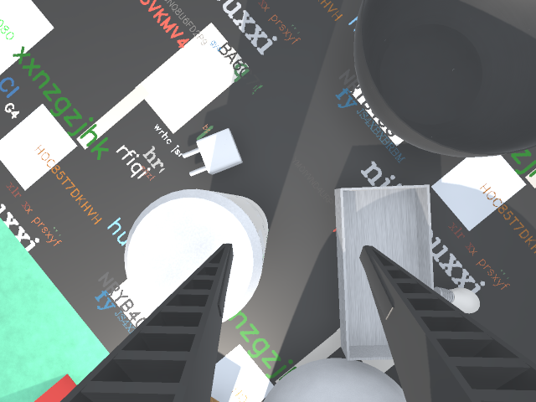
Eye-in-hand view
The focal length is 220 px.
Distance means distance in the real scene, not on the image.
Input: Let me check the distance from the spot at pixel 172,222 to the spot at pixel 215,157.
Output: 120 mm
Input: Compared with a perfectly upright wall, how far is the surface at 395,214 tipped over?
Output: 90°
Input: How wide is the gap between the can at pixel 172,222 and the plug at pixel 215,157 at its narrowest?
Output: 25 mm
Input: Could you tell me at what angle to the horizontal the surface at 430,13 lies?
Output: 31°
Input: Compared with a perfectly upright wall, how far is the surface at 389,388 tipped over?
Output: 7°
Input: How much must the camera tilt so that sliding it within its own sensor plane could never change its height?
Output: 1°
